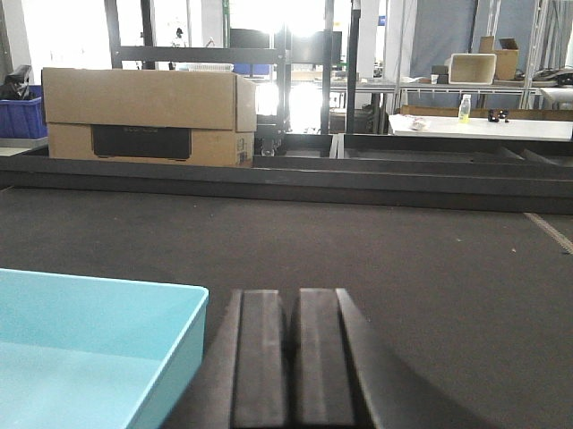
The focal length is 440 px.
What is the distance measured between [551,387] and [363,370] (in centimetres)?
52.0

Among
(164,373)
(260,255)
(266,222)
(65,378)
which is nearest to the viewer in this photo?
(164,373)

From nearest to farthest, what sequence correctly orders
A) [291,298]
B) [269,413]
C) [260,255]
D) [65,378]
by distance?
[269,413] → [65,378] → [291,298] → [260,255]

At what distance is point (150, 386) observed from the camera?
1.133ft

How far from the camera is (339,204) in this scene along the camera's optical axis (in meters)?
1.030

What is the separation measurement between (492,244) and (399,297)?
29.0cm

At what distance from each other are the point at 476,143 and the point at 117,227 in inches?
61.21

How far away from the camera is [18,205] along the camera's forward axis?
0.968m

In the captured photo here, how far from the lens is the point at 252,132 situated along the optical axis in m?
1.231

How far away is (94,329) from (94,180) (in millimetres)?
655

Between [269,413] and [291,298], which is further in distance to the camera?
[291,298]

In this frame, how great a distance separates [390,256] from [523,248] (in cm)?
25.7

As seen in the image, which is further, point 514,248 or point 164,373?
point 514,248

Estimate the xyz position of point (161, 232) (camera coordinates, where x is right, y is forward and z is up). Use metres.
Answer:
(-0.235, 0.841, -0.061)

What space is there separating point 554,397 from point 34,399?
0.539 meters

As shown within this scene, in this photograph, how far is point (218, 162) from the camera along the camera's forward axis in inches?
42.28

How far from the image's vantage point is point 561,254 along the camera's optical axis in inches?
31.45

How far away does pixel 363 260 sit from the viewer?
76.0 cm

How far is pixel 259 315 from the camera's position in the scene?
0.099 m

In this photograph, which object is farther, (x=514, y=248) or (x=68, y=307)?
(x=514, y=248)

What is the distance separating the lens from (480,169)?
124.1 cm

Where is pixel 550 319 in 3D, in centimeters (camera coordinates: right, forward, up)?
(35.9, 60.8, -16.2)

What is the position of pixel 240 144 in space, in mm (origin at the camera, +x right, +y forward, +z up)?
(-115, 1115, 142)
